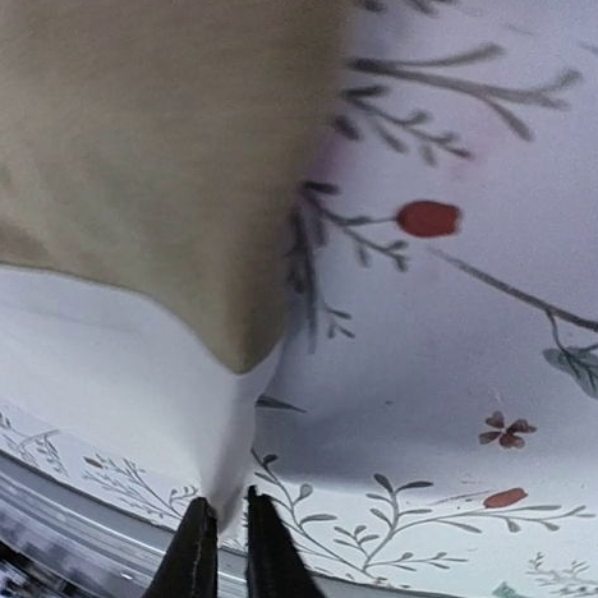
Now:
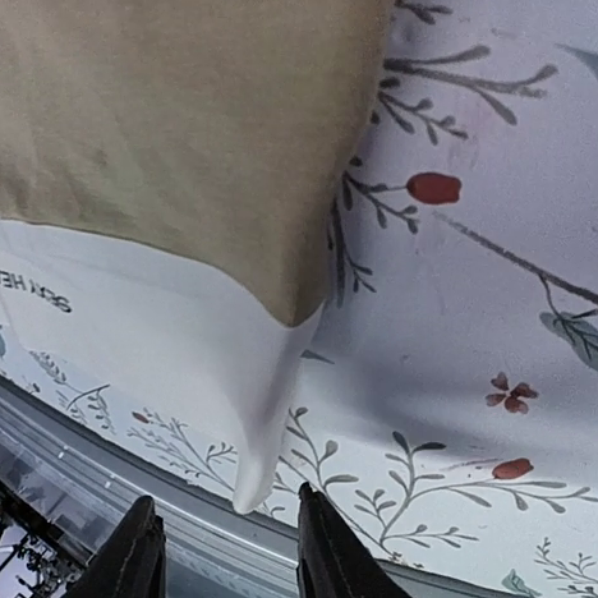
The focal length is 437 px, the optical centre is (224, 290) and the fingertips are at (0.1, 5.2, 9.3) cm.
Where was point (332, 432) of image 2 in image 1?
[307, 477]
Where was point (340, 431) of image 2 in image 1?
[315, 475]
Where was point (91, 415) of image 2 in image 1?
[41, 459]
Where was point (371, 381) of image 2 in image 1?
[349, 427]
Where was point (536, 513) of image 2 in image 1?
[528, 533]
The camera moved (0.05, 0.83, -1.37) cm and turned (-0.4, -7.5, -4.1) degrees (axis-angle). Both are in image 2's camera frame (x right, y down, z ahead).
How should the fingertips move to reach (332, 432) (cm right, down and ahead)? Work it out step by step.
Match in image 1: (307, 477)
Lens distortion: too large to triangulate
Depth ≈ 10.6 cm
Right of the camera ≈ 2.8 cm
Down from the camera ≈ 3.7 cm
From the fingertips = (right, down, depth) − fingertips = (2.8, 3.7, 10.6) − (0.1, 5.2, 9.3) = (2.7, -1.5, 1.3) cm
If I closed now, would that point be between the fingertips? no
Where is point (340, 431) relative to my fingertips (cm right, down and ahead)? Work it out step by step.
Match in image 1: (315, 475)
Lens distortion: too large to triangulate
Depth ≈ 10.4 cm
Right of the camera ≈ 2.9 cm
Down from the camera ≈ 3.6 cm
From the fingertips = (right, down, depth) − fingertips = (2.9, 3.6, 10.4) − (0.1, 5.2, 9.3) = (2.8, -1.6, 1.1) cm
If I closed now, would that point be between the fingertips? no
